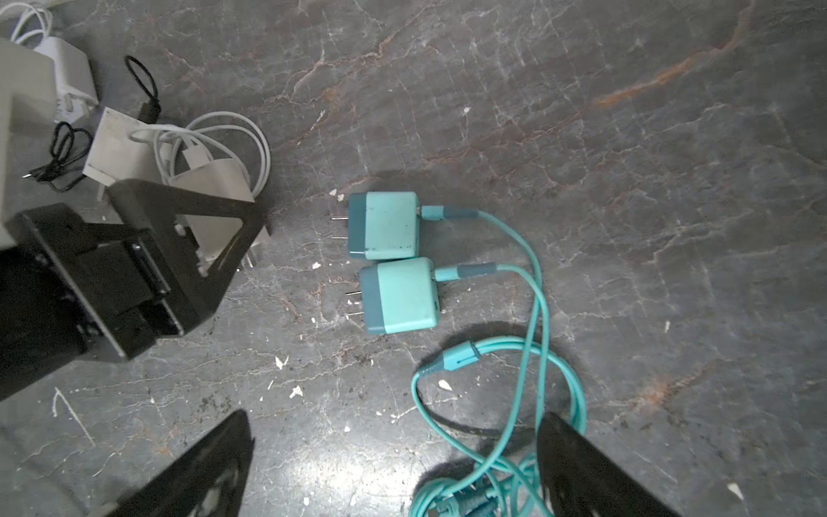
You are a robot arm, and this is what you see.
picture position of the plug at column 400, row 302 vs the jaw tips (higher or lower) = higher
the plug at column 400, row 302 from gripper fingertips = 3.4 in
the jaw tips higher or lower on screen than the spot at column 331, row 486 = higher
